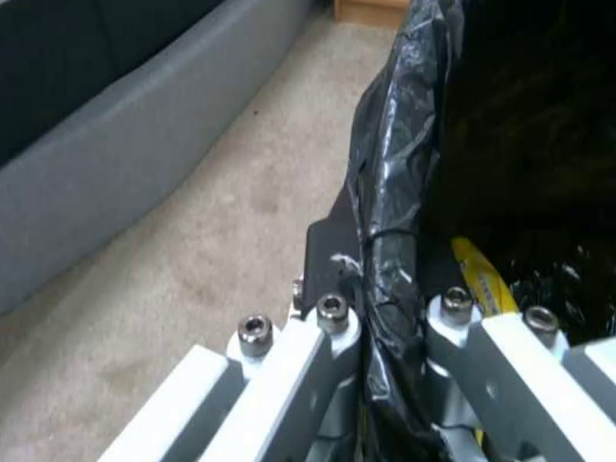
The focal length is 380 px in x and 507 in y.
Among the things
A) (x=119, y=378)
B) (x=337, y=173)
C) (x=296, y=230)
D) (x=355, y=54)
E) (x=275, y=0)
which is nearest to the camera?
(x=119, y=378)

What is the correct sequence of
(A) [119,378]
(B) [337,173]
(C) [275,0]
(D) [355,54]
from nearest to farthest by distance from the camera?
1. (A) [119,378]
2. (B) [337,173]
3. (C) [275,0]
4. (D) [355,54]

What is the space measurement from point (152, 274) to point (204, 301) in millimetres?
102

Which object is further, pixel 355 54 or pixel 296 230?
pixel 355 54

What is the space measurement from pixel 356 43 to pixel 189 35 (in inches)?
19.94

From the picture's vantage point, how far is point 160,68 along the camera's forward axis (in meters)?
0.609

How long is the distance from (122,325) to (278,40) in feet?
2.032

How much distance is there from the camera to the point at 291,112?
0.833 metres

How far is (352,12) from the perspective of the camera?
1079 millimetres

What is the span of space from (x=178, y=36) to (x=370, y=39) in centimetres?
56.2

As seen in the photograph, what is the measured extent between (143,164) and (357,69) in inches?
21.45

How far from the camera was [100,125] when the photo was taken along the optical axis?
0.545 m

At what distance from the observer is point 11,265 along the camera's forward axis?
52.5cm

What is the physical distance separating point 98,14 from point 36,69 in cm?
10.1

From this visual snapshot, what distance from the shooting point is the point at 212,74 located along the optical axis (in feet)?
2.332

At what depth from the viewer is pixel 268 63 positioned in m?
0.904

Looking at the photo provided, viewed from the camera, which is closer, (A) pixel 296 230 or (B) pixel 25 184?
(B) pixel 25 184

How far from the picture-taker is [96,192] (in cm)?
58.0

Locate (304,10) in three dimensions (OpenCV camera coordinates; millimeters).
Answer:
(-8, -450, 1016)

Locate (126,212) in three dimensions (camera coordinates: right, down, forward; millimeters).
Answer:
(-302, -24, 638)

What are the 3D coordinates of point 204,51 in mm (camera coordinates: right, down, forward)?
(-184, -241, 674)

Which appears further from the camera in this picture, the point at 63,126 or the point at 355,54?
the point at 355,54

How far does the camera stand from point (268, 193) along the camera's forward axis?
0.687 meters
